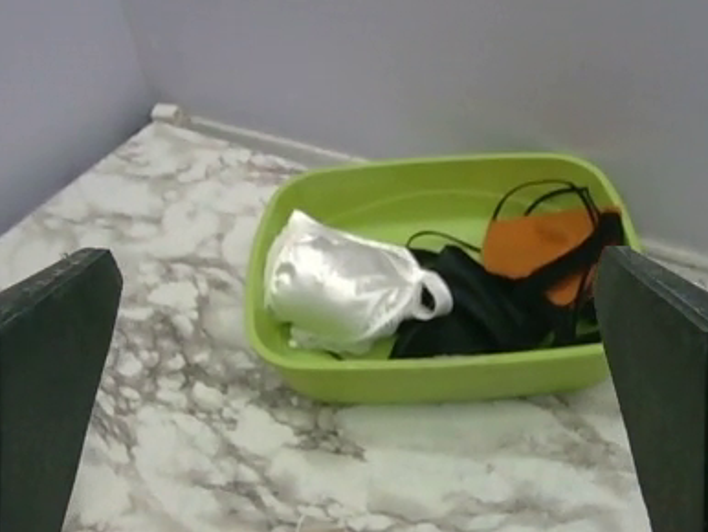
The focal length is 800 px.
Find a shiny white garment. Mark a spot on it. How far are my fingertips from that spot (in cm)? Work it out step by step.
Where the fingertips would meet: pixel (350, 261), depth ≈ 14.9 cm
Shiny white garment: pixel (345, 285), depth ≈ 72.3 cm
Forward = object depth - fingertip depth = 72.3 - 14.9 = 57.4 cm
Right of the fingertips ≈ -3.1 cm
Down from the fingertips ≈ 9.2 cm
Total distance = √(forward² + right² + down²) = √(57.4² + (-3.1)² + 9.2²) = 58.2 cm
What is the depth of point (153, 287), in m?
0.855
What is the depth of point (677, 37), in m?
0.713
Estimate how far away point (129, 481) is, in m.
0.666
